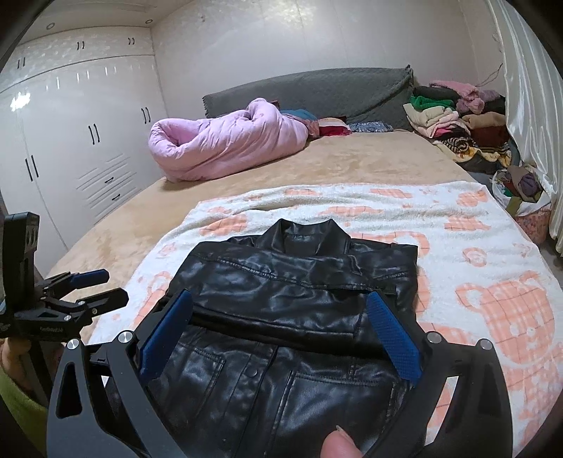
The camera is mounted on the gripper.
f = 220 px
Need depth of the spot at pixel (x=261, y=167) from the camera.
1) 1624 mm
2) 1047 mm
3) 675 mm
2
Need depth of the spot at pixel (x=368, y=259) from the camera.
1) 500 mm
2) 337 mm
2
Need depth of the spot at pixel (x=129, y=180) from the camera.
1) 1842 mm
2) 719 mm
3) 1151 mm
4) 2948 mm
1
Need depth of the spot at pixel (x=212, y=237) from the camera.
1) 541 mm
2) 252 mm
1
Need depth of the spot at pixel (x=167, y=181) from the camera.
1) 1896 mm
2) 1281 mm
2
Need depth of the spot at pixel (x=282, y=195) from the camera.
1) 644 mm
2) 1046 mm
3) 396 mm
1
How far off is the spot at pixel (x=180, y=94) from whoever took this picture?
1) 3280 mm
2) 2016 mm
2
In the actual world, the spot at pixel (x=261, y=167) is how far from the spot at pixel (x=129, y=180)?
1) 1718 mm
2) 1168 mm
1
